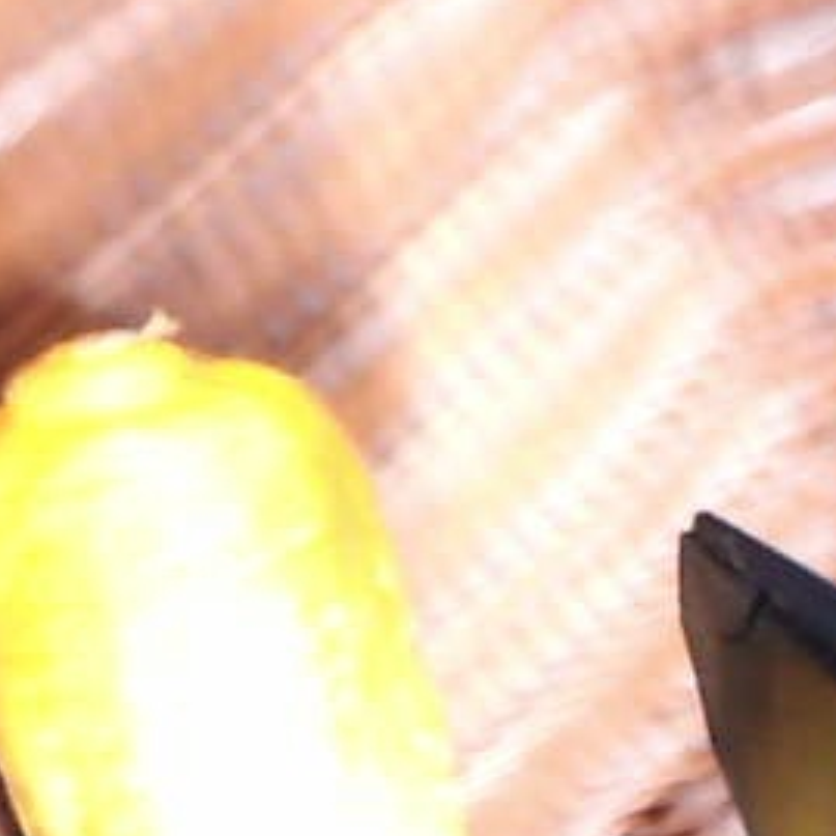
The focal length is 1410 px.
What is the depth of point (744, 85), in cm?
17.4
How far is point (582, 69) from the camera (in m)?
0.174
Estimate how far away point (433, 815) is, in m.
0.143
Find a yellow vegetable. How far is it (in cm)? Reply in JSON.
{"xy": [194, 685], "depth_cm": 12.5}
